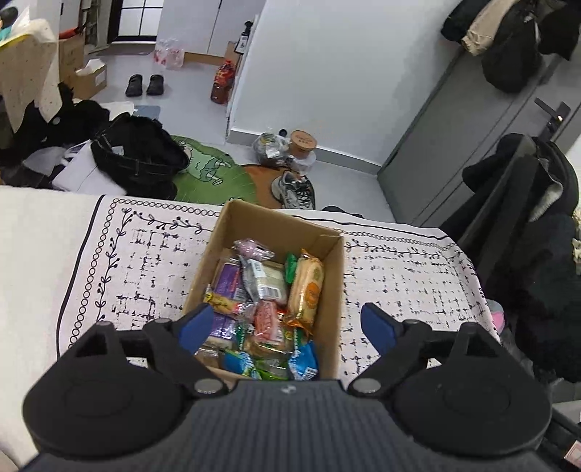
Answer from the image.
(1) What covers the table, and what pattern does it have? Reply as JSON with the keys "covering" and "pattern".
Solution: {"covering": "white tablecloth", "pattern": "dark floral"}
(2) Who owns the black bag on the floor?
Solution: Can't tell from the photo
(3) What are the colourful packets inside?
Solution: An open cardboard box
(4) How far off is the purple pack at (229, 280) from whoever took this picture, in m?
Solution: 0.328 m
